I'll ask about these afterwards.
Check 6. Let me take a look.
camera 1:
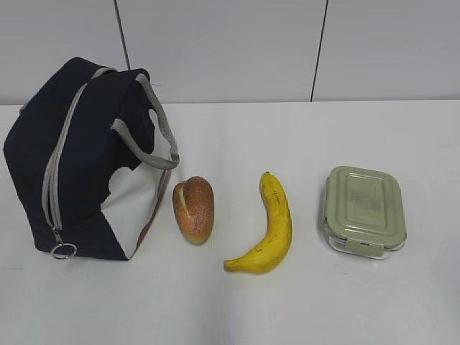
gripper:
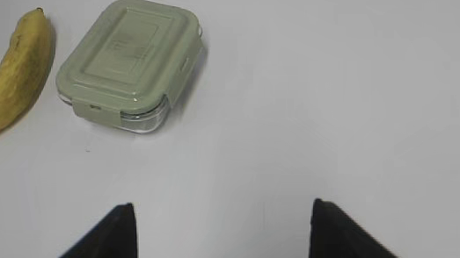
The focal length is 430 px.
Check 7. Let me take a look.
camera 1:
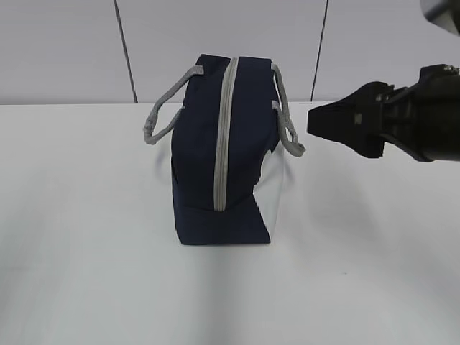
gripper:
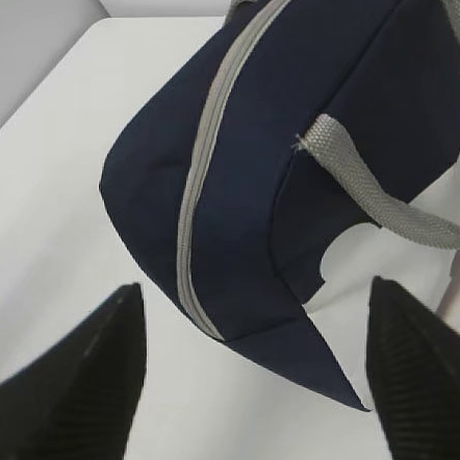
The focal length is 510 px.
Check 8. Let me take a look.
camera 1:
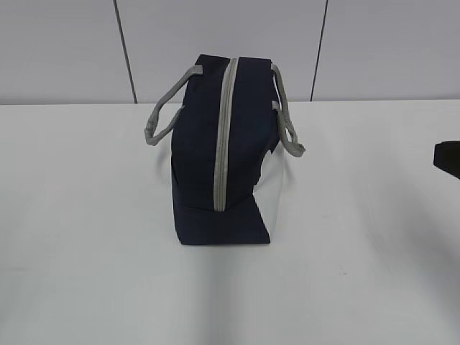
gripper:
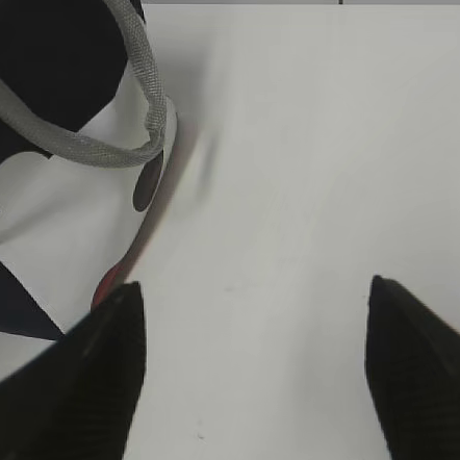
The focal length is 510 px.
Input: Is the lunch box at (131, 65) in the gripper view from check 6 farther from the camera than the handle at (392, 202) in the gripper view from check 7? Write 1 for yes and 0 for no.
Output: 1
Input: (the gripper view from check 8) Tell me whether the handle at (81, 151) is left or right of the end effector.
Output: left
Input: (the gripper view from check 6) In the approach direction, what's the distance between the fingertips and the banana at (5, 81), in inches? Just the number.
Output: 11.9
